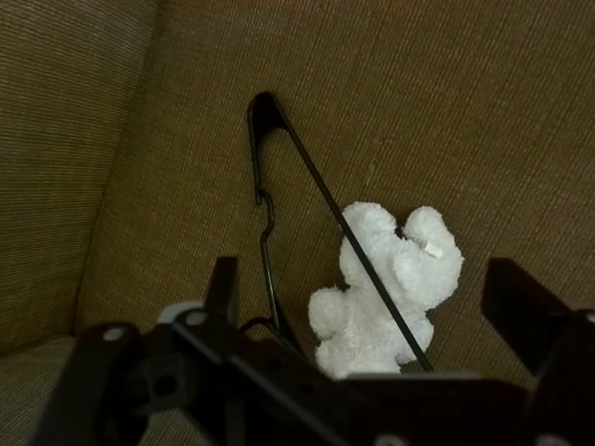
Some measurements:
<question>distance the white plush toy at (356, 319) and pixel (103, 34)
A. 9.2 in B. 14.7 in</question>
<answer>B.</answer>
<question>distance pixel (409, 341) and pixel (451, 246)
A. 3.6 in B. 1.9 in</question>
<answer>A.</answer>
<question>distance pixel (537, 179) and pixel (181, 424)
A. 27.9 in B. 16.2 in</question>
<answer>B.</answer>
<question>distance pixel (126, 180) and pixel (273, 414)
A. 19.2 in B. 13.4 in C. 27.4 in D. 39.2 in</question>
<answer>A.</answer>
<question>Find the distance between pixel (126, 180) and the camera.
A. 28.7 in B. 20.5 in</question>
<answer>B.</answer>
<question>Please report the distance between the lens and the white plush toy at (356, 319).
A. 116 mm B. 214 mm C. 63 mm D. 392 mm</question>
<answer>D.</answer>
